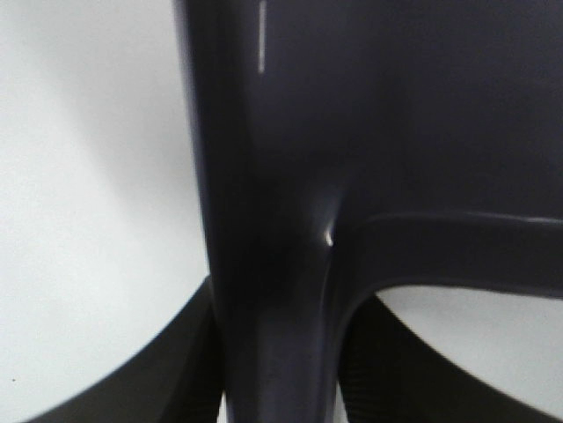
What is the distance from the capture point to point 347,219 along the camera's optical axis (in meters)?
0.12

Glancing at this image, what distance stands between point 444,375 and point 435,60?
66 millimetres

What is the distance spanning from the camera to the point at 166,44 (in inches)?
4.15

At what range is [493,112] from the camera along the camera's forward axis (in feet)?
0.34

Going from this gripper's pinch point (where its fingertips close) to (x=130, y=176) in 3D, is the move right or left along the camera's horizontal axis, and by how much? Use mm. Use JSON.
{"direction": "left", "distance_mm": 44}

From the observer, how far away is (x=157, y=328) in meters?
0.16

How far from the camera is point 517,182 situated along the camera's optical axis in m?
0.11

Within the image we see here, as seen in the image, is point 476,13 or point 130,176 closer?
point 476,13

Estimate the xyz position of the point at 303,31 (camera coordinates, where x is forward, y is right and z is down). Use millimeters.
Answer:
(98, 5, -36)

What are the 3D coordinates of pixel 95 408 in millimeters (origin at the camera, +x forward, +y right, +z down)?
(62, -26, 31)

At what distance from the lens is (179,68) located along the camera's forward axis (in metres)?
0.11

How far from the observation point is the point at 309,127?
109 millimetres

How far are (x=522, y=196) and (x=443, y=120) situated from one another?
29 millimetres

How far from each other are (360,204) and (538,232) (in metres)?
0.05

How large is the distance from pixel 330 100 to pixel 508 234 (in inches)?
2.30

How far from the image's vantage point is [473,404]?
0.206ft

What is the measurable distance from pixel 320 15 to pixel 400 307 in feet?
0.28

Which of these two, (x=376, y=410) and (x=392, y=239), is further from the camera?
(x=392, y=239)

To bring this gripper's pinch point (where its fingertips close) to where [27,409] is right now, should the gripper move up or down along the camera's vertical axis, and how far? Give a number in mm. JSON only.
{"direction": "down", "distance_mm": 80}

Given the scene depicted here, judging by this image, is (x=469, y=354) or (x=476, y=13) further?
(x=469, y=354)

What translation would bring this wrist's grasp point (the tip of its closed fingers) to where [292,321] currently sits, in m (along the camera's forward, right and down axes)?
(0.007, 0.004, 0.006)

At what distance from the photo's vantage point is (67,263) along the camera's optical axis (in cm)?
15.4

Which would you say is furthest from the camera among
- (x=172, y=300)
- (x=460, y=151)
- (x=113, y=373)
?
(x=172, y=300)

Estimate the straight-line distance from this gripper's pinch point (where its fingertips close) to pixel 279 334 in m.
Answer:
0.01

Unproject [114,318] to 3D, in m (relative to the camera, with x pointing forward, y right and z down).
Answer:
(0.166, -0.062, 0.048)

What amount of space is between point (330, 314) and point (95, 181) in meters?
0.08

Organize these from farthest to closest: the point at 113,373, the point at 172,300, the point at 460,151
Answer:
the point at 172,300
the point at 460,151
the point at 113,373
